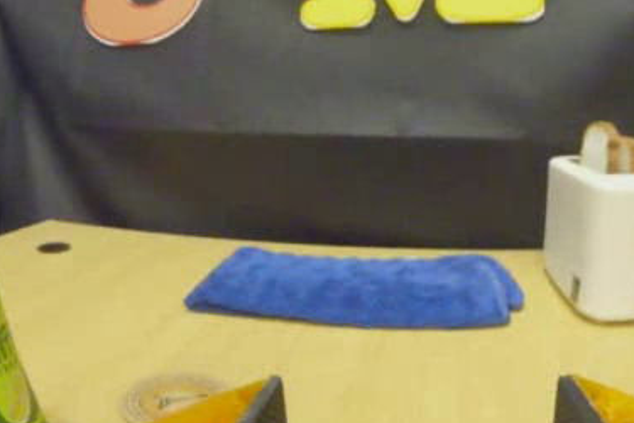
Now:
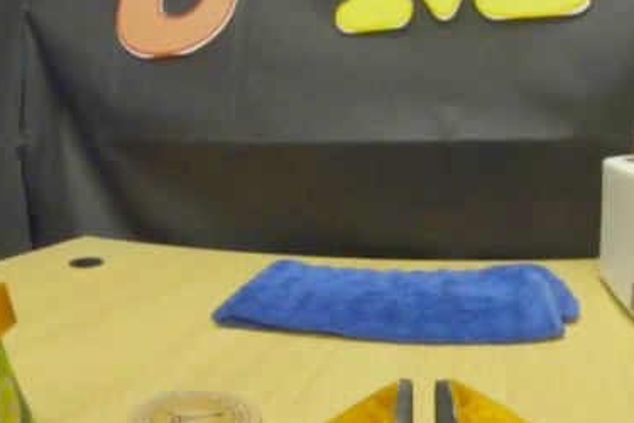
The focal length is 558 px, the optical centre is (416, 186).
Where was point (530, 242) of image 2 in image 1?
[477, 233]
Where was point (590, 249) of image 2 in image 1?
[535, 242]
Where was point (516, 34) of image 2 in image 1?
[472, 37]
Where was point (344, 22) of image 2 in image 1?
[307, 19]
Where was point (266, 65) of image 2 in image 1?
[230, 56]
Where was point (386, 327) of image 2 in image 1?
[347, 313]
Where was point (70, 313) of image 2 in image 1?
[44, 298]
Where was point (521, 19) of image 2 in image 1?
[478, 23]
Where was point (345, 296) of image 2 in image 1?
[306, 283]
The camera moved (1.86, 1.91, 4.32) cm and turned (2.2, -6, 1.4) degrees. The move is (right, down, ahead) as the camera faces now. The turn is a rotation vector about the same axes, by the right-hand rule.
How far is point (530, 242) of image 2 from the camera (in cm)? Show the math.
In image 1: (477, 233)
Lens distortion: too large to triangulate
Estimated depth ≈ 77.8 cm
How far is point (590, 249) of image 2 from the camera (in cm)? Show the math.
In image 1: (535, 242)
Lens distortion: too large to triangulate
Estimated depth ≈ 75.4 cm
